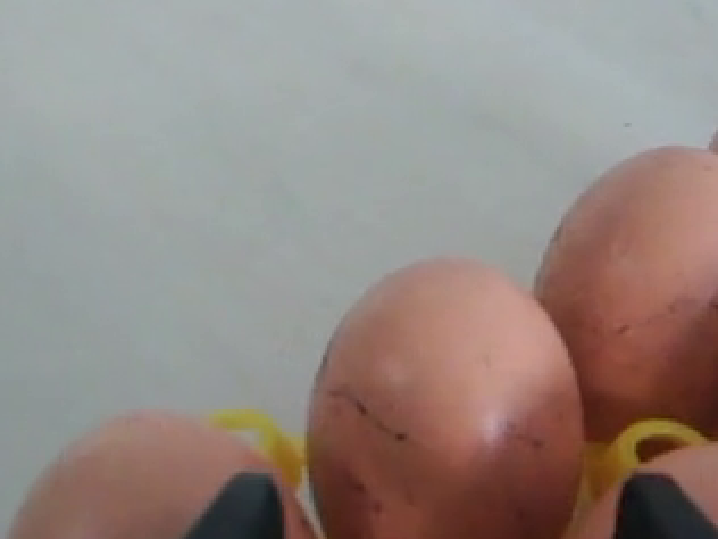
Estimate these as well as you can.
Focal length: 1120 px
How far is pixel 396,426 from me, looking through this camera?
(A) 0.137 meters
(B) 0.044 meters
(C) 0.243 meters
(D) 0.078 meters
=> A
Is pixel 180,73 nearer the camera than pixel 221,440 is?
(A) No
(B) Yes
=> A
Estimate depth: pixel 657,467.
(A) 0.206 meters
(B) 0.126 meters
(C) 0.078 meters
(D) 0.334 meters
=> B
